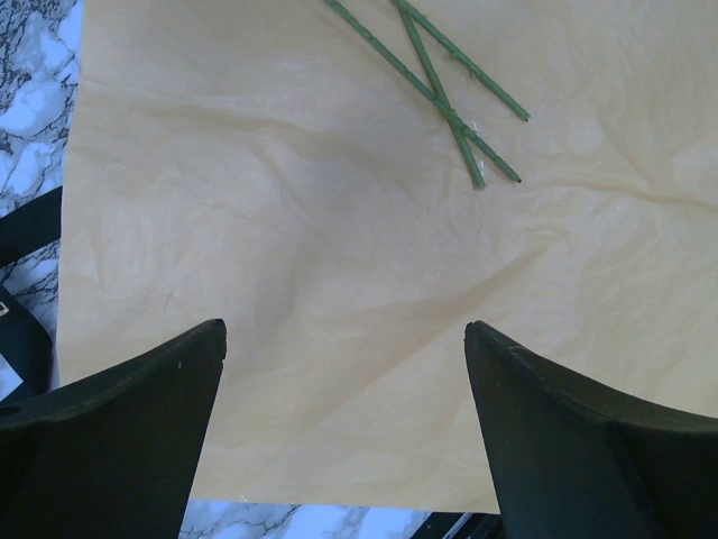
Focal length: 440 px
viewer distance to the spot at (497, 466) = 11.7 cm
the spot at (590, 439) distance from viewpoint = 7.0 cm
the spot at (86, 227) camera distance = 25.7 cm
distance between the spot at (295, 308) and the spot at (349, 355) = 4.8 cm
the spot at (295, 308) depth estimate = 28.3 cm
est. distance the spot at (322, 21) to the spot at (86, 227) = 18.3 cm
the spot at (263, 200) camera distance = 26.8 cm
